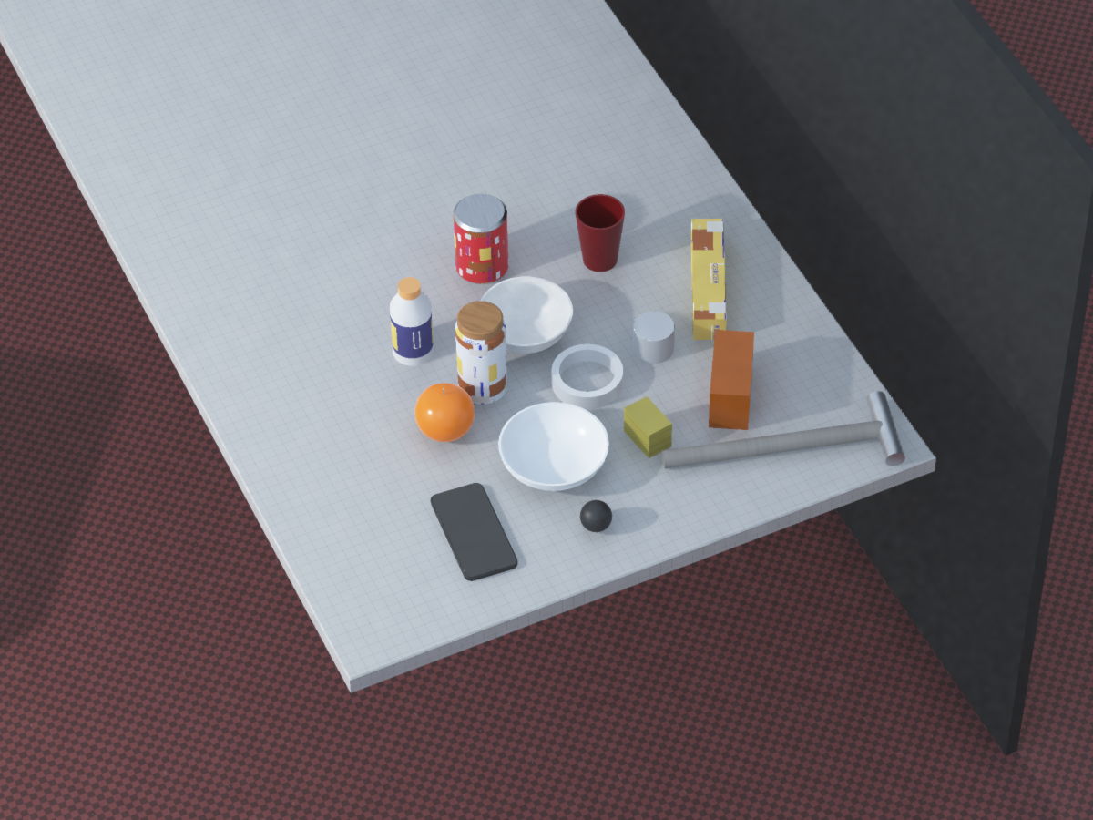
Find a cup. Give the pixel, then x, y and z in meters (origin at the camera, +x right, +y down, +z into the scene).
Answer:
(599,230), at (0.073, -0.244, 4.599)

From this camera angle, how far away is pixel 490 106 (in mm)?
4897

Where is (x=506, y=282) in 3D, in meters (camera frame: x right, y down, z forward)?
(-0.054, -0.173, 4.602)

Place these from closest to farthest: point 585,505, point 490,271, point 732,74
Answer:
point 585,505 < point 490,271 < point 732,74

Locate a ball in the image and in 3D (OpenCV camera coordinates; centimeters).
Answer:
(596, 516), at (6.4, 13.6, 433.7)

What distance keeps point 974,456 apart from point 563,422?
2.200 feet

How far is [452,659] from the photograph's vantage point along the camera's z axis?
17.055ft

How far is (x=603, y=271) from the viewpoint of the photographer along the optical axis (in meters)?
4.673

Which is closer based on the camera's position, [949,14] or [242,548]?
[949,14]

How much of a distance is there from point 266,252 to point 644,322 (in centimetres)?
55.6

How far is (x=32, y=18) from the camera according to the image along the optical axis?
5.035 m

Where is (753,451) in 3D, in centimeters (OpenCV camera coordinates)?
(27.2, 5.4, 443.1)

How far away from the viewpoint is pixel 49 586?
530.3 cm

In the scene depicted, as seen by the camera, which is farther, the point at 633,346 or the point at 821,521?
the point at 821,521

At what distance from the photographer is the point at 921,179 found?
4638 mm

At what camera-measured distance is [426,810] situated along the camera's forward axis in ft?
16.447

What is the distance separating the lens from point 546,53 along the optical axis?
16.307 feet

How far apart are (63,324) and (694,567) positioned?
1.174 m

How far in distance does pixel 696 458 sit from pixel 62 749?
4.038 ft
